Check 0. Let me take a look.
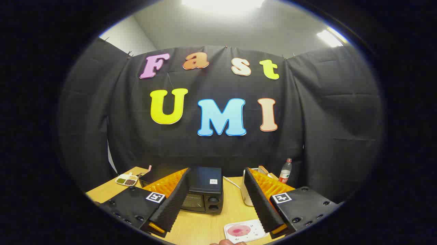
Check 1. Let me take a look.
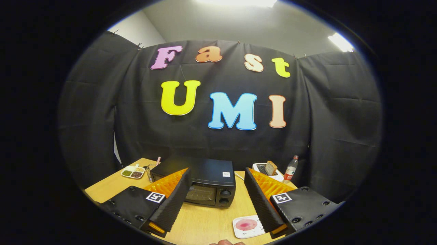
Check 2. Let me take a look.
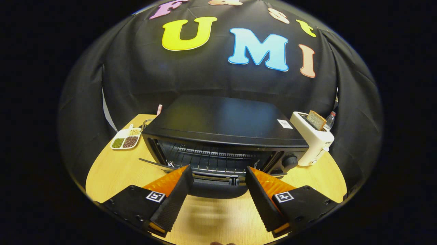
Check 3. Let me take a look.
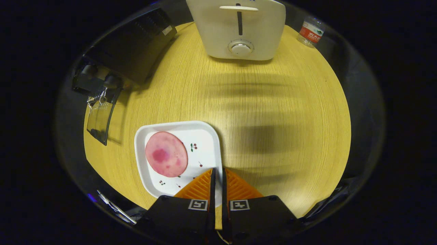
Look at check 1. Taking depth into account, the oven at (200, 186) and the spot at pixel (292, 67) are 1296 mm apart.
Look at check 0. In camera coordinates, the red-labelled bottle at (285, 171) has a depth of 499 mm.
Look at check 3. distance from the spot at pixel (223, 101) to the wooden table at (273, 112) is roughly 71 mm
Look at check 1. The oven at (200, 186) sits 306 mm from the camera.
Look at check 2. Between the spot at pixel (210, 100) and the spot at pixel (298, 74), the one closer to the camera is the spot at pixel (210, 100).
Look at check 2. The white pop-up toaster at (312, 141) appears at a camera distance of 261 mm.
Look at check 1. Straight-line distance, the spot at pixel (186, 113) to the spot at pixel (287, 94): 854 mm.
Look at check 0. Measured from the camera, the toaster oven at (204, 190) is 299 mm away.
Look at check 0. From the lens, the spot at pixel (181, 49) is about 791 mm away.
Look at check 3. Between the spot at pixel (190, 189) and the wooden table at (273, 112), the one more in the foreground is the spot at pixel (190, 189).
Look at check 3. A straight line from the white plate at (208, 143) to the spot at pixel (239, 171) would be 60 mm long.
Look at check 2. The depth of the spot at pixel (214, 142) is 162 mm.
